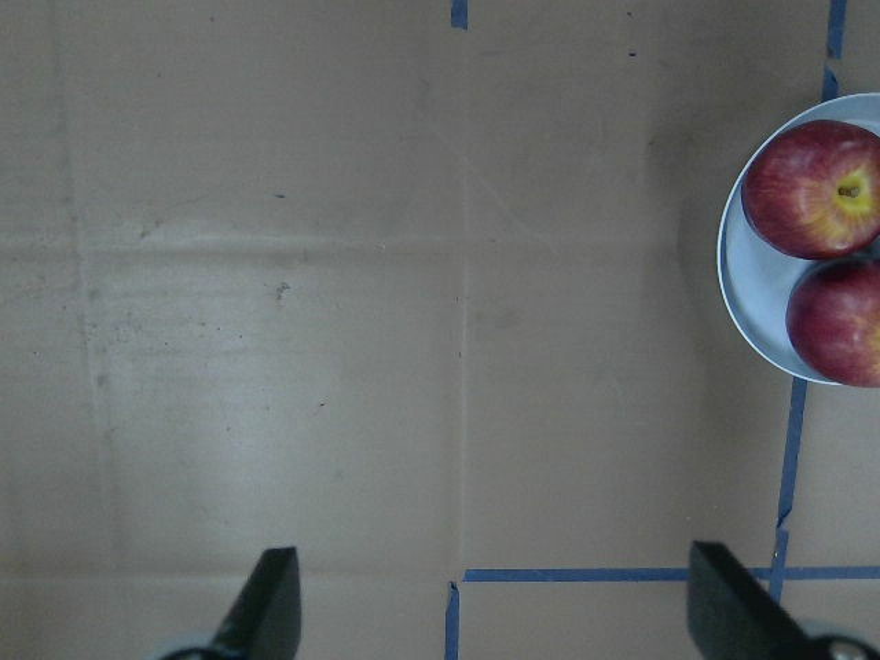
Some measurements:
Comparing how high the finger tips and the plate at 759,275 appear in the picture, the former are lower.
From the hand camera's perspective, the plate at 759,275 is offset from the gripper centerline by 2.7 inches up.
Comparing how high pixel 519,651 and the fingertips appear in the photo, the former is lower.
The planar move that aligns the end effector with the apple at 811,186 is 7.3 inches to the right and 4.6 inches up.
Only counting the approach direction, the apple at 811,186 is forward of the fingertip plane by 7.8 inches.
